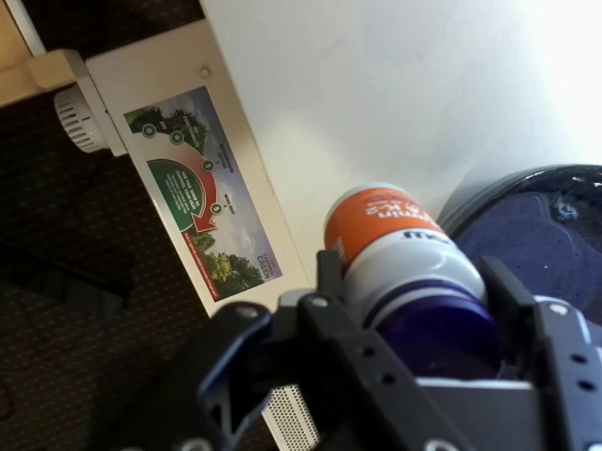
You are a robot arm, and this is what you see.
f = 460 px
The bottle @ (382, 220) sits 172 mm from the camera.
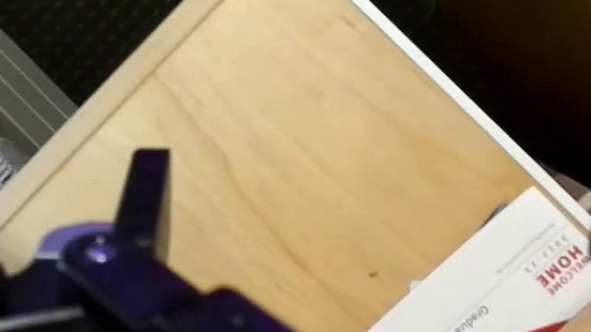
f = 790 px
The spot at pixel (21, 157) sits 690 mm from the camera.
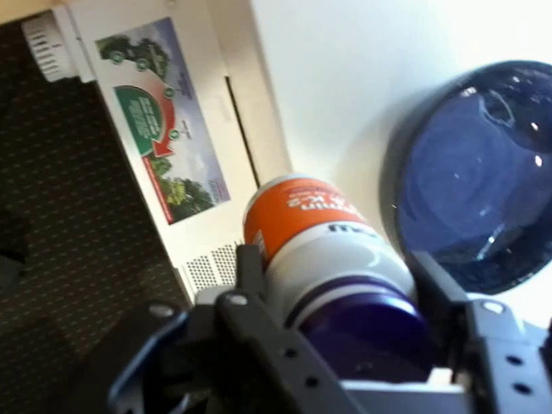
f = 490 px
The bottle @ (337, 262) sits 144 mm from the camera.
